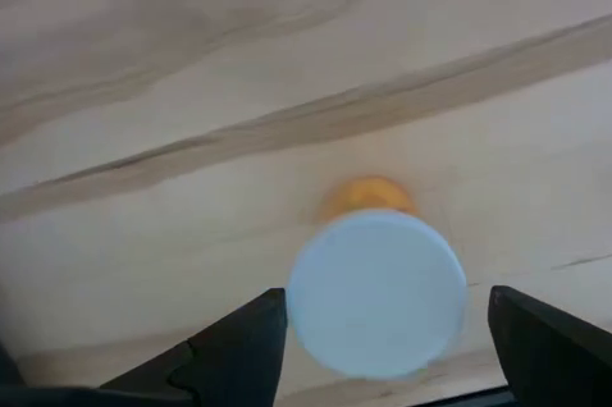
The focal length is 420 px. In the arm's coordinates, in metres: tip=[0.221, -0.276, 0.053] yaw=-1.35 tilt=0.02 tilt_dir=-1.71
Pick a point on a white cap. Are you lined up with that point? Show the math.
White cap: pixel (375, 292)
Spot straight below the gripper: (387, 306)
Offset right in the image: about -0.004 m
Offset up in the image: about 0.009 m
Image right, in the arm's axes = (cos(yaw), sin(yaw)) = (cos(-1.35), sin(-1.35)) = (0.219, -0.976)
Image up, in the arm's axes = (-sin(yaw), cos(yaw)) = (0.976, 0.219)
Move = offset right * image right + offset up * image up = -0.004 * (0.219, -0.976) + 0.009 * (0.976, 0.219) = (0.008, 0.006) m
New position = tip + move = (0.221, -0.276) + (0.008, 0.006) = (0.229, -0.270) m
Distance to move = sqrt(0.008^2 + 0.006^2) = 0.010 m
Lined up (within 0.02 m)? 0.010 < 0.02, so yes
